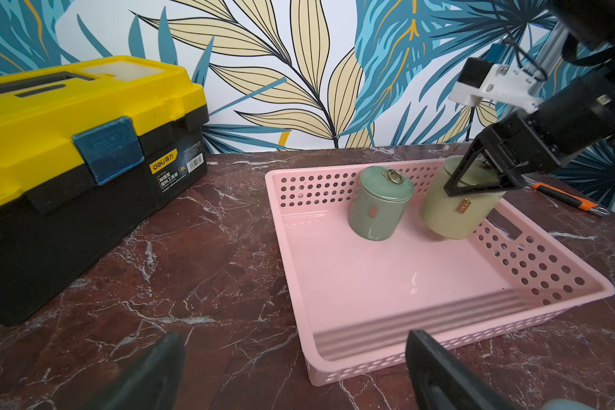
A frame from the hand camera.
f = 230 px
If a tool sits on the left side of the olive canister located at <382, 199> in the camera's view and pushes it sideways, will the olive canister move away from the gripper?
Yes
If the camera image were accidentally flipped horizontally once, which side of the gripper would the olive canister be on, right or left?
Left
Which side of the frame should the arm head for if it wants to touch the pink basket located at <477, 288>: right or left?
Right
